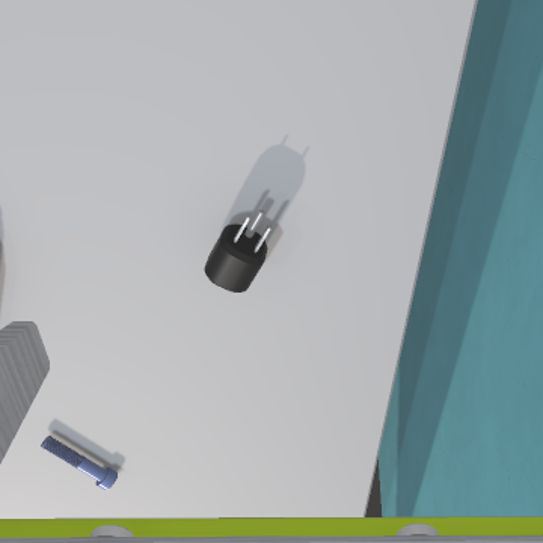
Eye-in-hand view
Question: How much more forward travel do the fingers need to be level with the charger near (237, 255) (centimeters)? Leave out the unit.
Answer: 19

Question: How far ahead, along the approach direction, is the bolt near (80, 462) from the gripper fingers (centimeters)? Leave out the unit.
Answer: 21

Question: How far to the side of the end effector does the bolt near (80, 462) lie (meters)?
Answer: left by 0.20

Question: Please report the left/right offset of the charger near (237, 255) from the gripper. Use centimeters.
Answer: left by 5

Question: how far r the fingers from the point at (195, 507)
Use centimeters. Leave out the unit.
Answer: 44

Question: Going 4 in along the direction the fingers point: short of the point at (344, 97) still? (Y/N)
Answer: Y

